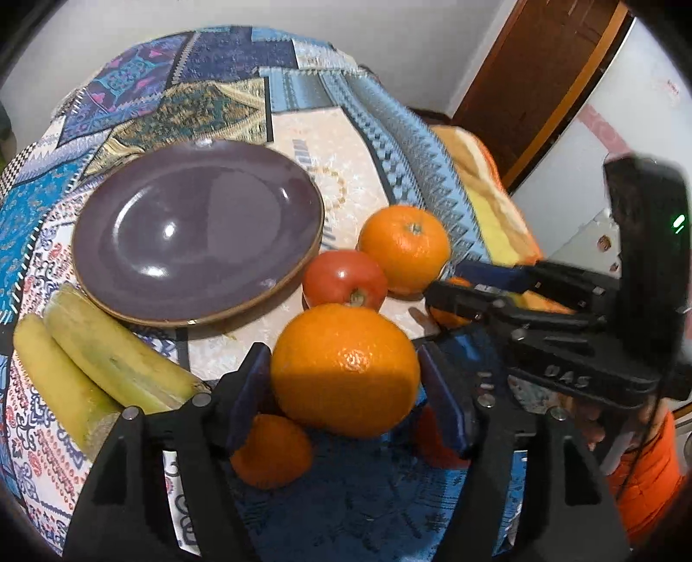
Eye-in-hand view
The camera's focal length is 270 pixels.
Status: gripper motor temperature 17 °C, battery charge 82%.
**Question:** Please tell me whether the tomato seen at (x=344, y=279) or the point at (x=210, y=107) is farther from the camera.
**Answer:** The point at (x=210, y=107).

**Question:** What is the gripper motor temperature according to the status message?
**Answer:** 17 °C

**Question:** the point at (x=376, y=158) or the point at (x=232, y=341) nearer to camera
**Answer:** That would be the point at (x=232, y=341).

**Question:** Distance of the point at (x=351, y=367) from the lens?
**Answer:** 8.8 cm from the camera.

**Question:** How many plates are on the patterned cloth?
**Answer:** One

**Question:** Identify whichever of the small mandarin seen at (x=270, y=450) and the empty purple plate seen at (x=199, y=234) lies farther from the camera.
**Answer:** The empty purple plate, it's more distant.

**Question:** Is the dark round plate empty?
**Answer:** Yes, it is

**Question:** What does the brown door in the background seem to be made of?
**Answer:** It seems to be made of wood.

